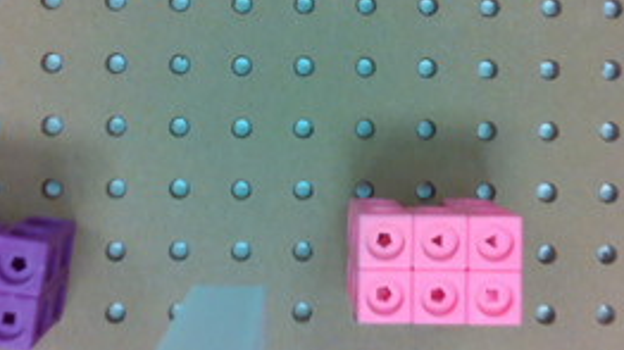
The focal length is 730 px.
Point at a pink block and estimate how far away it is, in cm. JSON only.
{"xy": [494, 294], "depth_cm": 25.3}
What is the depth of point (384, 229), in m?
0.249
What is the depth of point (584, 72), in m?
0.287
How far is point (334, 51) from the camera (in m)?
0.283
